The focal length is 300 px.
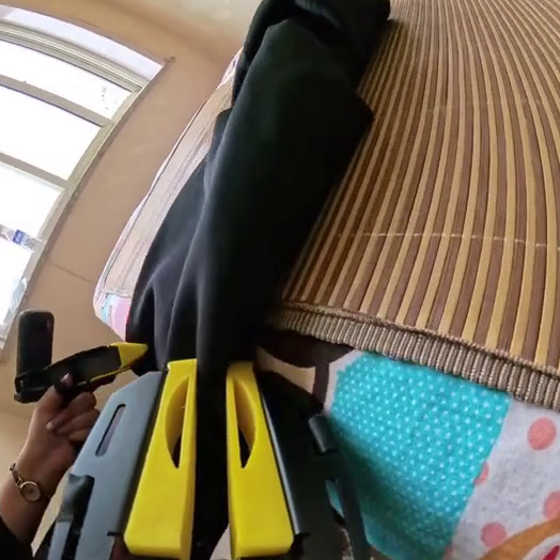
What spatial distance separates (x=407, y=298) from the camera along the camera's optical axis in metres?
0.106

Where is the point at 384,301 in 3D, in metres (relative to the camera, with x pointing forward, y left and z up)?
(0.113, -0.039, -0.007)

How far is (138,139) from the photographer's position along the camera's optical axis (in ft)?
4.766

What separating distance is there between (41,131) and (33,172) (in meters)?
0.281

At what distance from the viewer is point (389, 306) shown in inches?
4.35

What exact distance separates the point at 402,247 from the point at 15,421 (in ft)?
5.665

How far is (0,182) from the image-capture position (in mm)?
1155

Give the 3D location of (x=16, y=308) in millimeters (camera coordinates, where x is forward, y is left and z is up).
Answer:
(1100, 1276, -53)

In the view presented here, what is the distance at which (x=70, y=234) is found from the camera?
1.263 metres

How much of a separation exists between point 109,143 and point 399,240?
5.586ft

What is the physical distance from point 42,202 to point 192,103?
1.014m

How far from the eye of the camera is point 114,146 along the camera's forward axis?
1.388 meters

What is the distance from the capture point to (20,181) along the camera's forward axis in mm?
1229

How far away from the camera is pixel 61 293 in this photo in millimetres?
1232

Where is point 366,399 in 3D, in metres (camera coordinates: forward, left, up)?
(0.103, -0.033, -0.041)

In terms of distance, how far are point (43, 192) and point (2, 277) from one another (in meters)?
0.517

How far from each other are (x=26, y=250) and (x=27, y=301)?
0.293 m

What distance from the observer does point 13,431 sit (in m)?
0.896
